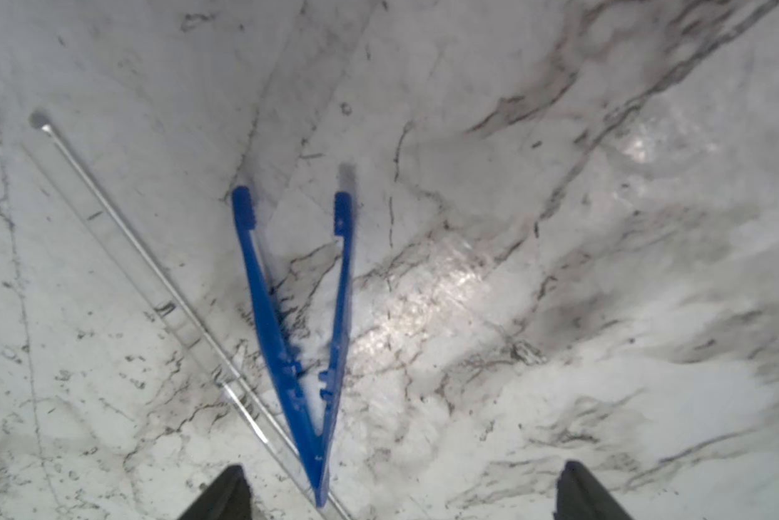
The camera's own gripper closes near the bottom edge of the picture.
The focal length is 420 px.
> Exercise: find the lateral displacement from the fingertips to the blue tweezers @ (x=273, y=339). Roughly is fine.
Left 3 cm.
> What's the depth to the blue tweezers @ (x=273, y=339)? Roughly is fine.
11 cm.
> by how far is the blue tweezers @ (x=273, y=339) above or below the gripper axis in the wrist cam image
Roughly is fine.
Up 2 cm.
